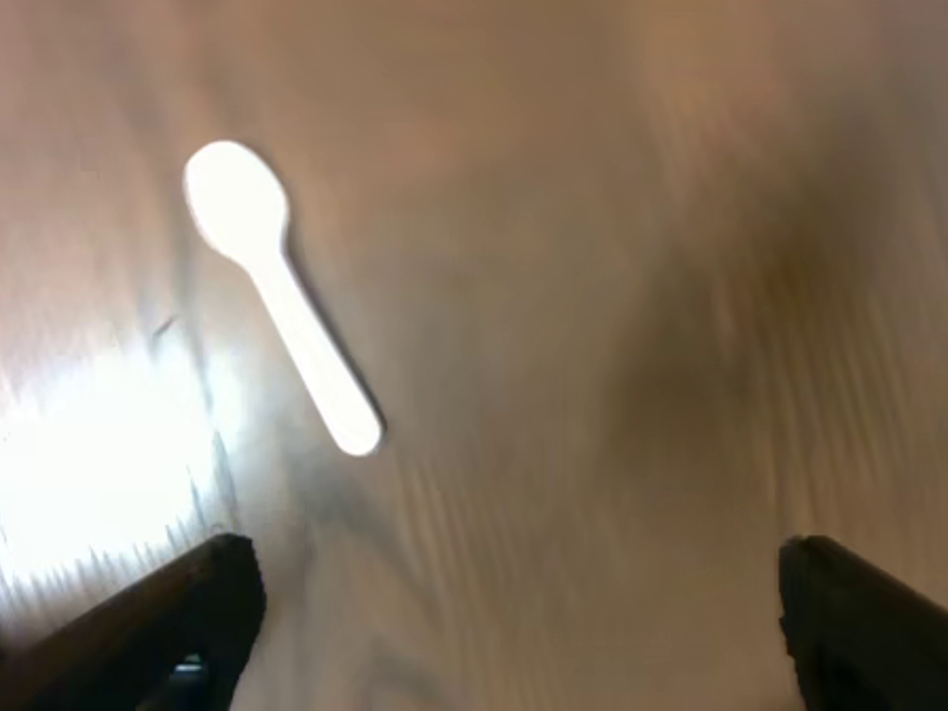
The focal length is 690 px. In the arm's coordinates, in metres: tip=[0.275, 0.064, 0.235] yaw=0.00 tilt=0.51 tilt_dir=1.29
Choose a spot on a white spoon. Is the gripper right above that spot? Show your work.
White spoon: at (233, 189)
Spot straight below the gripper: (431, 415)
Offset right in the picture: about -0.096 m
Offset up in the picture: about 0.107 m
Picture right, in the arm's axes = (cos(yaw), sin(yaw)) = (cos(0.00), sin(0.00)) = (1.000, 0.000)
Picture up, in the arm's axes = (-sin(yaw), cos(yaw)) = (0.000, 1.000)
Move = offset right * picture right + offset up * picture up = -0.096 * (1.000, 0.000) + 0.107 * (0.000, 1.000) = (-0.096, 0.107) m
New position = tip + move = (0.275, 0.064) + (-0.096, 0.107) = (0.179, 0.171) m
Length of the move = sqrt((-0.096)^2 + 0.107^2) = 0.144 m
Lined up (within 0.02 m)? 0.144 >= 0.02, so no
